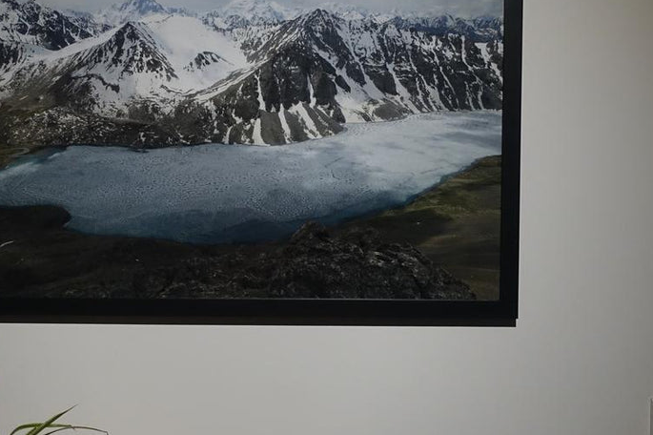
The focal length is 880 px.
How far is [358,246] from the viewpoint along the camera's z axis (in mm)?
1738

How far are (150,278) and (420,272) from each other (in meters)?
0.53

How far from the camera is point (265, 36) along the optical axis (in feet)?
5.63

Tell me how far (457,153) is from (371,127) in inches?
6.8

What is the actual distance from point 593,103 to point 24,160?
112 centimetres

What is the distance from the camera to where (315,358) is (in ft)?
5.79

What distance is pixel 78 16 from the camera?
1.68 meters

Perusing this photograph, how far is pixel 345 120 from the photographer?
1.73m

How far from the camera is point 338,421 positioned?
1777 mm

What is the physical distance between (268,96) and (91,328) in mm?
576

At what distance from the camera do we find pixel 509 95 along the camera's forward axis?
1.75 meters

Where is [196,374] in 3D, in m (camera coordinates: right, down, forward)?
(-0.26, 0.31, 1.74)

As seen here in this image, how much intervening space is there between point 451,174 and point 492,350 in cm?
36

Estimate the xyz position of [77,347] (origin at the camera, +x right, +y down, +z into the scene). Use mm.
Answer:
(-494, 258, 1718)

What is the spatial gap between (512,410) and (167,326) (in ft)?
2.31

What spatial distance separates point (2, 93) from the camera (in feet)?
5.48

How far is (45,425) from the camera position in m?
1.55

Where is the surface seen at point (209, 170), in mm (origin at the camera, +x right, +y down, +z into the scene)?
(-230, -92, 1708)
